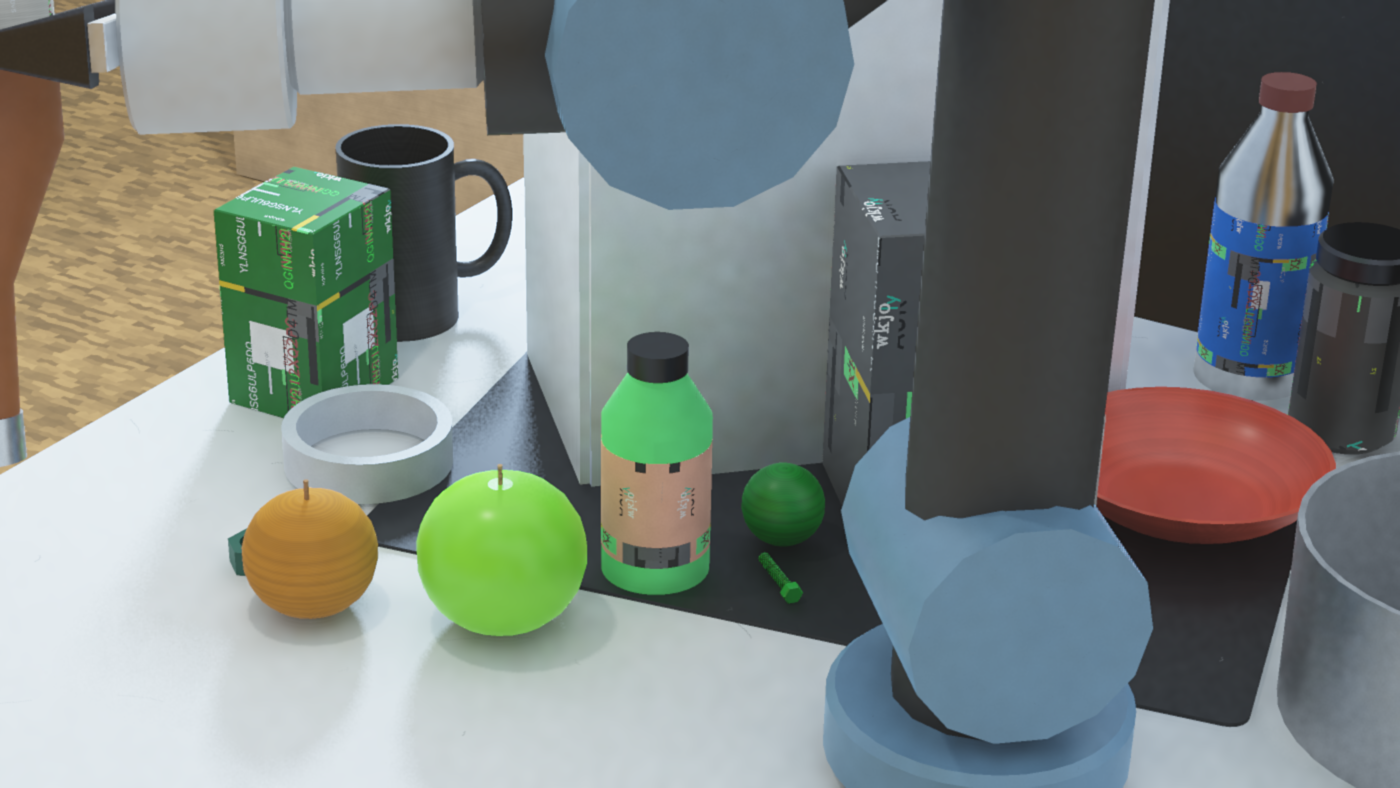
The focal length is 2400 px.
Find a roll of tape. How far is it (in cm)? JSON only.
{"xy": [369, 414], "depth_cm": 133.3}
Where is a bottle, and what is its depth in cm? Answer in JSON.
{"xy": [656, 471], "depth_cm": 115.8}
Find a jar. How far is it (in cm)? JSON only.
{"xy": [1351, 340], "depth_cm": 130.1}
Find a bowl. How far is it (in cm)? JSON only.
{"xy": [1204, 465], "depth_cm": 130.9}
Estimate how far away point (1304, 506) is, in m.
1.094
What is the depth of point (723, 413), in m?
1.284
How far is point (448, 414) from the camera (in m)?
1.303
